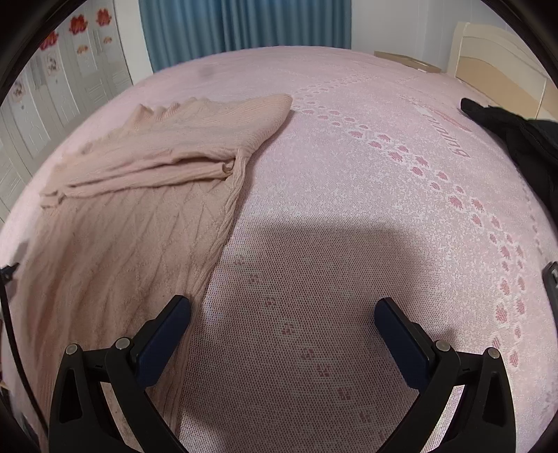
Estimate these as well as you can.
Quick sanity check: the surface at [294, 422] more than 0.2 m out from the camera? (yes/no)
no
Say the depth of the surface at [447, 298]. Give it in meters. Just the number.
0.103
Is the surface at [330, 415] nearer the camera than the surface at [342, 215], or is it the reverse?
surface at [330, 415]
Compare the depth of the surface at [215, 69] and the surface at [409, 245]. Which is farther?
surface at [215, 69]
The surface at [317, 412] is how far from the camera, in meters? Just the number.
0.076
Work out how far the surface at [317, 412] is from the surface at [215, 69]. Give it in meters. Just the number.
0.834
